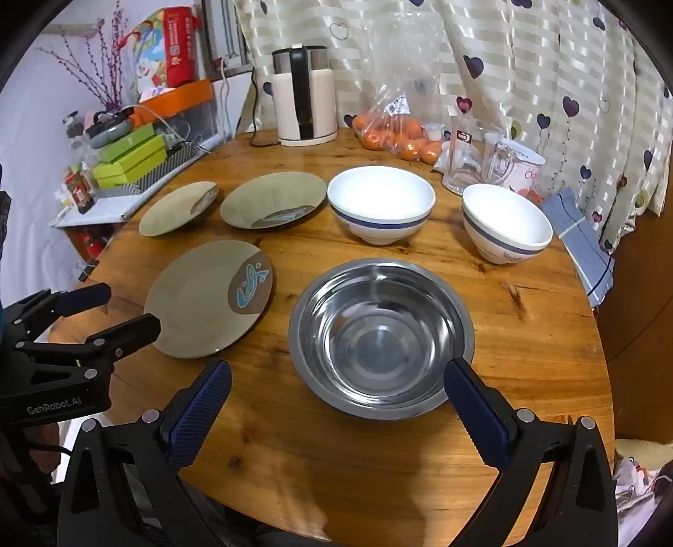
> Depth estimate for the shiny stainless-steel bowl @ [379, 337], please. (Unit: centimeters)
20.5
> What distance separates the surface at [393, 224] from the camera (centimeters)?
22.1
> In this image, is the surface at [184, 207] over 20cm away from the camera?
Yes.
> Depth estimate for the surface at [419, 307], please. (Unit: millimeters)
204
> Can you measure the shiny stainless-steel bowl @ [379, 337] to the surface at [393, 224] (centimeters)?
9.9
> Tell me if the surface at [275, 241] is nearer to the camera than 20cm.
No.
